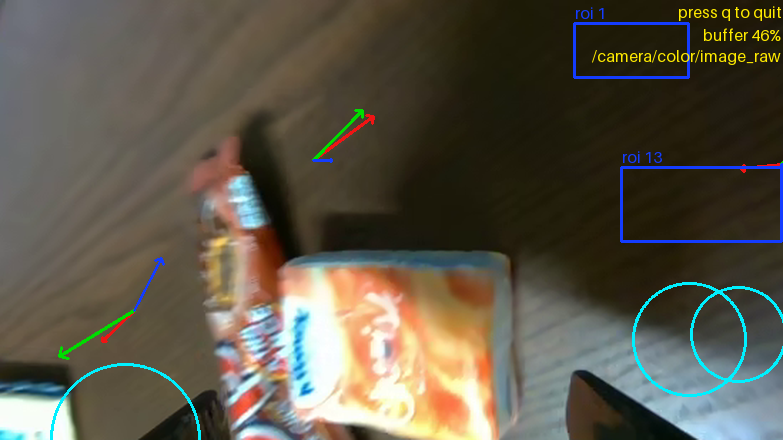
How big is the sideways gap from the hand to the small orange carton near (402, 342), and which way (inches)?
0.2 inches to the right
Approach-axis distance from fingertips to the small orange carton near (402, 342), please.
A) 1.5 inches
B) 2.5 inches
A
